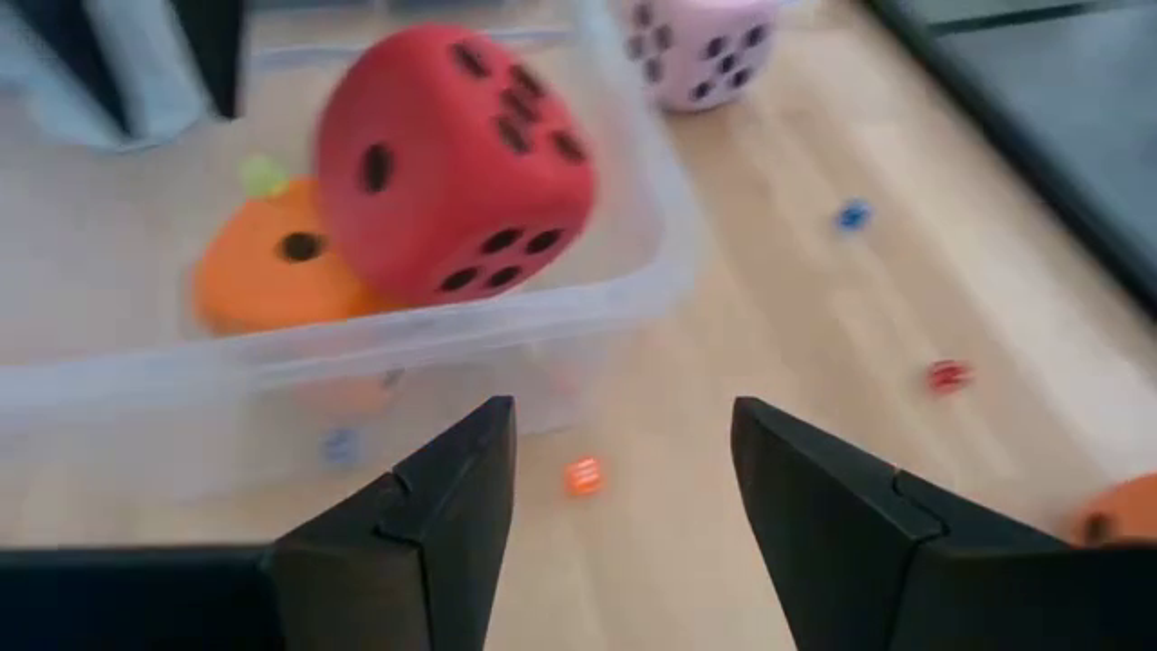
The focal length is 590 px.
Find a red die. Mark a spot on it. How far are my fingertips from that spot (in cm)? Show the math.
Where the fingertips would meet: pixel (633, 423), depth ≈ 10.9 cm
Red die: pixel (452, 161), depth ≈ 19.0 cm
Forward = object depth − fingertip depth = 19.0 − 10.9 = 8.1 cm
Right of the fingertips ≈ -5.0 cm
Down from the fingertips ≈ -7.0 cm
Straight-line distance = √(forward² + right² + down²) = √(8.1² + (-5.0)² + (-7.0)²) = 11.8 cm
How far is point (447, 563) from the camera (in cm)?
6.6
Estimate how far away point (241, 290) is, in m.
0.233
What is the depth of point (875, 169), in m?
0.418
